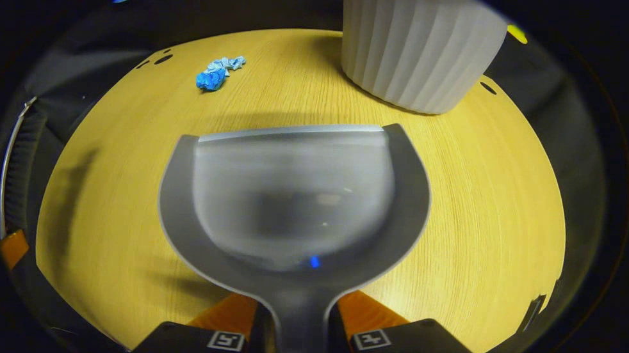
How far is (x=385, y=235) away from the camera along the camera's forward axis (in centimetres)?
14.2

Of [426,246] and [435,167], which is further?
[435,167]

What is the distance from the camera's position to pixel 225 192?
159mm

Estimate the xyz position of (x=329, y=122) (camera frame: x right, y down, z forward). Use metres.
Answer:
(0.016, -0.064, 0.207)

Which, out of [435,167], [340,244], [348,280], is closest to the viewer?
[348,280]

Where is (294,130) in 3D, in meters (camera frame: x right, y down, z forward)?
(-0.016, -0.045, 0.174)

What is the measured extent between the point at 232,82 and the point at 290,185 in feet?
0.66

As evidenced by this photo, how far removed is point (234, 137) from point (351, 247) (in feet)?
0.47

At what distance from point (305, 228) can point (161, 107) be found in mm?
276

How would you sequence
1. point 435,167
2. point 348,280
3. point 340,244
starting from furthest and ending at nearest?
point 435,167 → point 340,244 → point 348,280

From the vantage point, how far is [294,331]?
86 mm

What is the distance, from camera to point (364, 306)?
9.3cm

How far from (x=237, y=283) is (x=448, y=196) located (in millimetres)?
200

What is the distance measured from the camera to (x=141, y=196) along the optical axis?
15.2cm

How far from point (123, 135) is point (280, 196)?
0.869 feet

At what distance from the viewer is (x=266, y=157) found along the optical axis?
0.17 metres

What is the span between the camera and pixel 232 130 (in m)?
0.20

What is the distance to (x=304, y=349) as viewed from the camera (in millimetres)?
80

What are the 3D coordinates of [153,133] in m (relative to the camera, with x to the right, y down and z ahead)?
(-0.199, -0.069, 0.195)

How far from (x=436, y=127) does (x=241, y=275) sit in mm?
269

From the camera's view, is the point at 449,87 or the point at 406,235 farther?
the point at 449,87

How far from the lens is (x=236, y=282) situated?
10.7 cm

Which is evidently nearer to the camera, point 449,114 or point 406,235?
point 406,235
